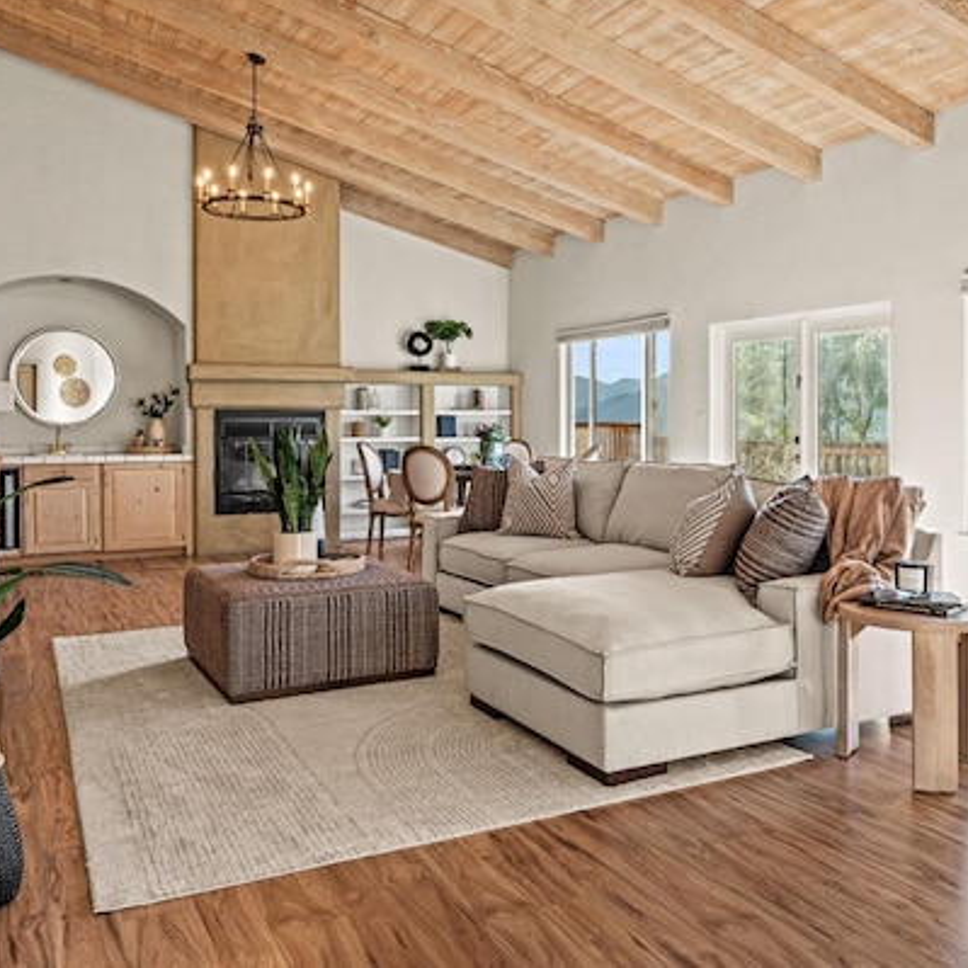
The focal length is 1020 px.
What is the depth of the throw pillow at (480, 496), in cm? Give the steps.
Endpoints: (483, 467), (471, 533)
Real size ≈ 38.1 cm
Size in pixels = √((483 − 471)² + (533 − 467)²) = 67 px
Distance = focal length × real size / size in pixels = 1020 × 38.1 / 67 = 580.0 cm
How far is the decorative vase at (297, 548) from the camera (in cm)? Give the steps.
Endpoints: (272, 548), (317, 548)
Real size ≈ 19.5 cm
Size in pixels = 317 − 272 = 45 px
Distance = focal length × real size / size in pixels = 1020 × 19.5 / 45 = 442.0 cm
